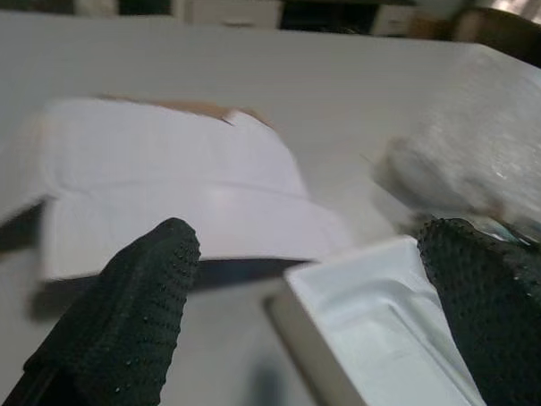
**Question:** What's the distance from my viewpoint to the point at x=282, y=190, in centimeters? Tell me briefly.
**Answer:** About 25.0 centimetres from the camera.

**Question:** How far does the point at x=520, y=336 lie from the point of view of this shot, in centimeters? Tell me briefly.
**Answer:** Looks like 6.3 centimetres.

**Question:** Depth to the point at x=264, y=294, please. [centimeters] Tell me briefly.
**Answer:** 20.2 centimetres.

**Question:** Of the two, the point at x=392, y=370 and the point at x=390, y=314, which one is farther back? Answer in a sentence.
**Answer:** That's the point at x=390, y=314.

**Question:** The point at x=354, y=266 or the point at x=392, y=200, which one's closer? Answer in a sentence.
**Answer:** The point at x=354, y=266 is nearer the lens.

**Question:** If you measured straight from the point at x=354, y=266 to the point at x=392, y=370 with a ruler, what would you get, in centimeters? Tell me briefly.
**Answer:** Best guess: 5.9 centimetres.

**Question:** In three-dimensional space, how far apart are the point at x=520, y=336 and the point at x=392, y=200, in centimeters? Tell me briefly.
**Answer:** Around 25.5 centimetres.

